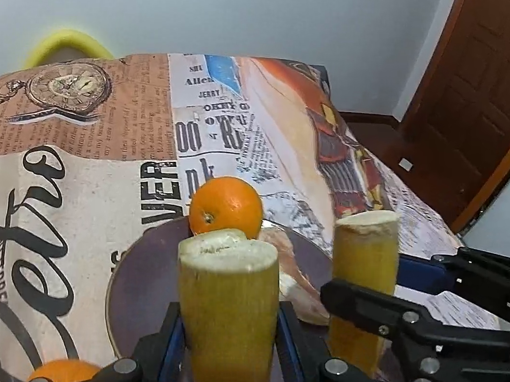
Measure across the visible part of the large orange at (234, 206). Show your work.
True size ≈ 5.8 cm
Edges: (190, 203), (262, 209)
Size in the image = √((262 − 190)² + (209 − 203)²) = 72 px
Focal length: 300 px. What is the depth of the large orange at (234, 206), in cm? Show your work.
Depth = focal length × true size / size in the image = 300 × 5.8 / 72 = 24.2 cm
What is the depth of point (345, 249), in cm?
13.0
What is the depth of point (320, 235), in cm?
29.0
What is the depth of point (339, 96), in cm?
157.9
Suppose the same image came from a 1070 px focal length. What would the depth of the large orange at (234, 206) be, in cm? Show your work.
Depth = focal length × true size / size in the image = 1070 × 5.8 / 72 = 86.2 cm
